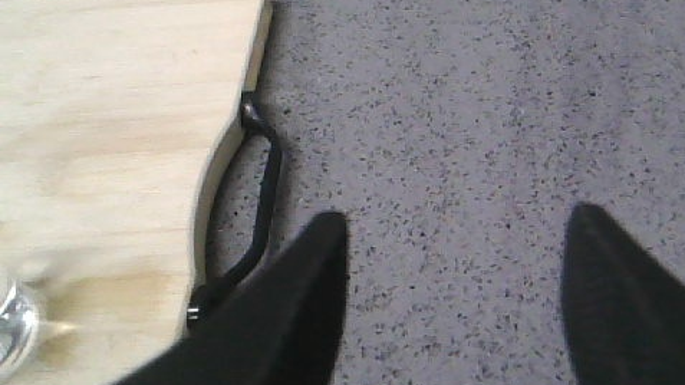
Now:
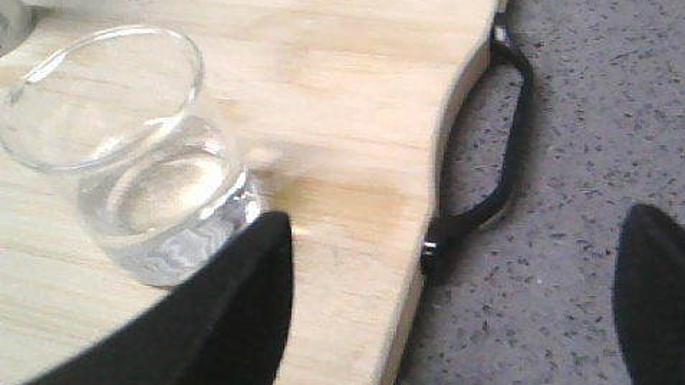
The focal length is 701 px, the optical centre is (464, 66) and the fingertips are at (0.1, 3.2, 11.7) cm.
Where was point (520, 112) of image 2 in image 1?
[268, 178]
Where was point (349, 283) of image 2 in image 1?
[124, 360]
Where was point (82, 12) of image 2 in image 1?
out of view
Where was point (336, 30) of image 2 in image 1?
[95, 136]
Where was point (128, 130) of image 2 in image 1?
out of view
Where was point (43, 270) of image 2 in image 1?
out of view
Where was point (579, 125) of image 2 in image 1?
[324, 176]
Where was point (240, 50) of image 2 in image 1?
[4, 172]
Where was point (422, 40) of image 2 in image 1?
[176, 131]
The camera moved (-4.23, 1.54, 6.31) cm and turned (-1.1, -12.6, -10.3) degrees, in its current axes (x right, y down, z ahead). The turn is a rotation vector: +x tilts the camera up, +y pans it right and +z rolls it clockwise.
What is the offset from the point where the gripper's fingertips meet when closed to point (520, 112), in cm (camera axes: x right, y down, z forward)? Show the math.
Match in image 1: (268, 178)
Lens distortion: small
Corrected for the turn = (268, 178) rotated by (1.1, 12.6, 10.3) degrees = (412, 138)
Shift in x = 412 - 520 = -108 px
Pixels from centre = 412 - 464 = -52 px
Depth = (focal length · move right - pixels from centre · move ahead) / shift = (701 · (-4.23) - (-52) · 6.31) / (-108) = (-2965.23 - (-328.12)) / (-108) = -2637.11 / (-108) = 24.4 cm
Right of the camera = (x - centre x) · depth / focal length = (520 - 464) · 24.4 / 701 = 1.9 cm
Down from the camera = (y - centre y) · depth / focal length = (112 - 66) · 24.4 / 701 = 1.6 cm
From the fingertips = (right, down, depth) - fingertips = (1.9, 1.6, 24.4) - (0.1, 3.2, 11.7) = (1.8, -1.6, 12.7) cm
If I closed now, would that point be between the fingertips? no
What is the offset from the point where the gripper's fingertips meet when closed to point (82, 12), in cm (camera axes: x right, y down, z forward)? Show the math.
Match in image 1: out of view, so can't triangulate
Estimated depth ≈ 30.2 cm
Right of the camera ≈ -16.3 cm
Down from the camera ≈ -2.3 cm
From the fingertips = (right, down, depth) - fingertips = (-16.3, -2.3, 30.2) - (0.1, 3.2, 11.7) = (-16.4, -5.5, 18.5) cm
If I closed now, would that point be between the fingertips? no
